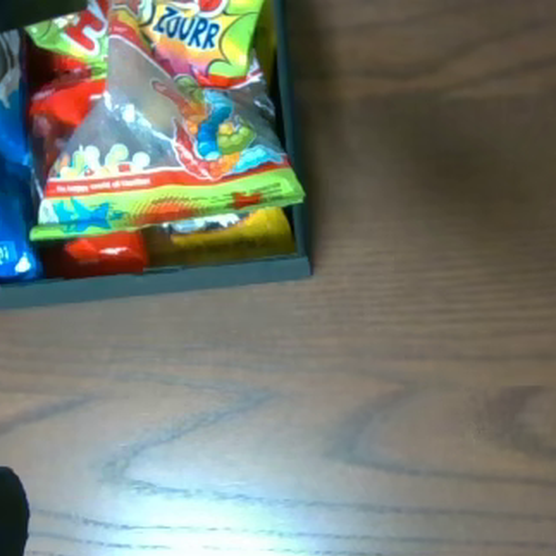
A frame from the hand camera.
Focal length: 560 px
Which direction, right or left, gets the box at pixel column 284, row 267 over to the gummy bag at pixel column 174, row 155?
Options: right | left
left
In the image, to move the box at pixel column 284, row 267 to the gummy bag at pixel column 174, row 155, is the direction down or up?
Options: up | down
up
